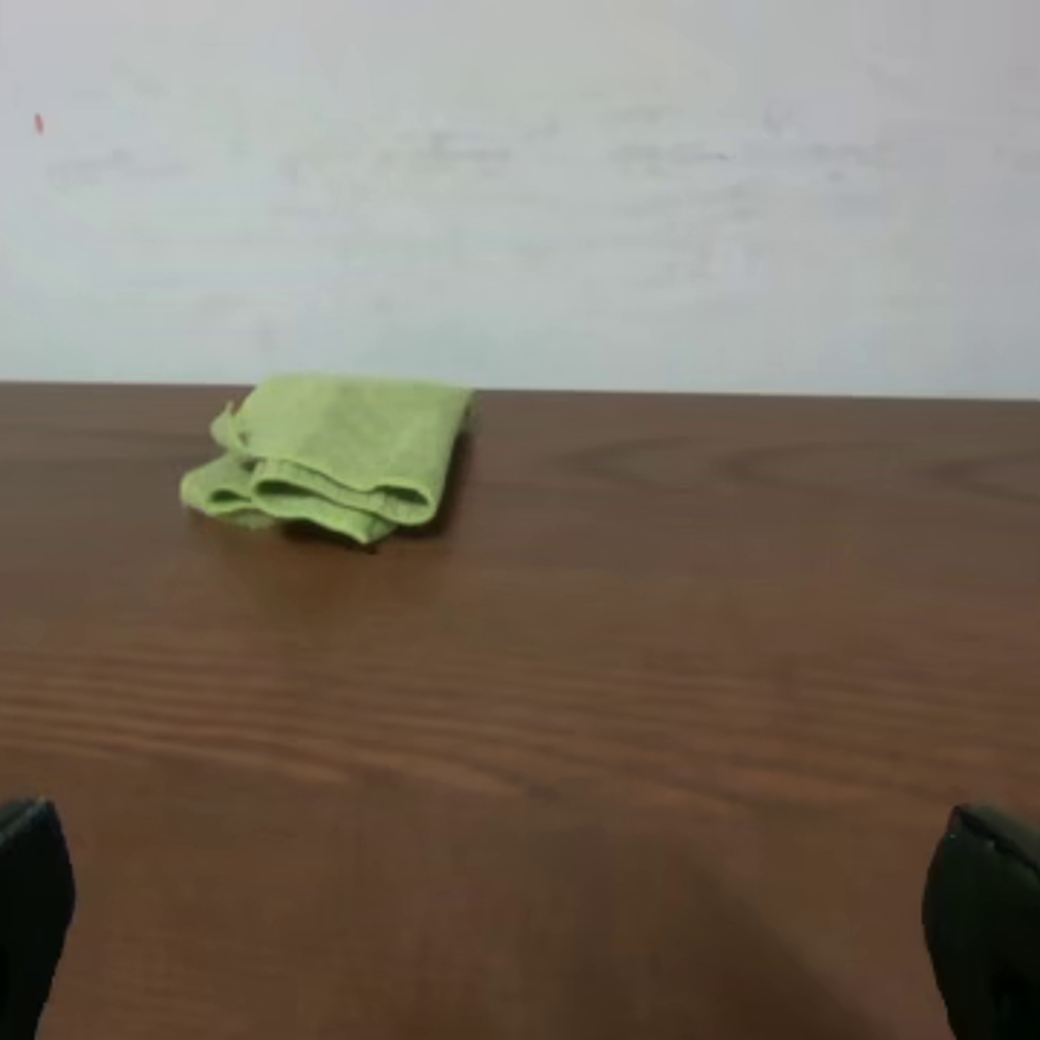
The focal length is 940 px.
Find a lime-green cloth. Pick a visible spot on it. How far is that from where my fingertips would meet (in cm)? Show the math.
Where the fingertips would meet: pixel (480, 854), depth ≈ 9.5 cm
Lime-green cloth: pixel (339, 443), depth ≈ 48.3 cm
Forward = object depth − fingertip depth = 48.3 − 9.5 = 38.8 cm
Right of the fingertips ≈ -7.6 cm
Down from the fingertips ≈ -7.4 cm
Straight-line distance = √(forward² + right² + down²) = √(38.8² + (-7.6)² + (-7.4)²) = 40.2 cm
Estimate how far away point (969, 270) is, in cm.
57.6
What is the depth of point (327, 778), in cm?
33.7
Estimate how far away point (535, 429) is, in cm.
57.8
